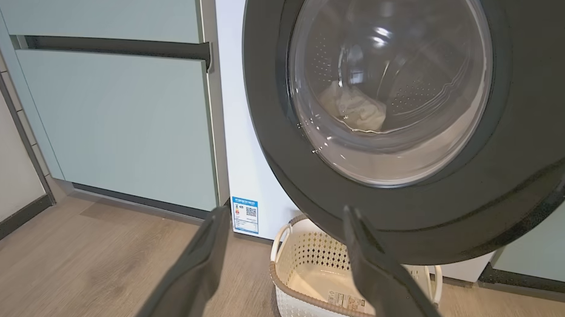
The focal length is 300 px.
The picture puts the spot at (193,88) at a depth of 24 inches.
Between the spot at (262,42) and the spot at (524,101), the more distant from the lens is the spot at (262,42).
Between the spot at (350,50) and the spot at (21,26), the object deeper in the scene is the spot at (21,26).
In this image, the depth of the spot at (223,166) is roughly 28 inches.
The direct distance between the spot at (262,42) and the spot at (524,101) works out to 14 inches.
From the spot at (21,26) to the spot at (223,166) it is 21 inches.
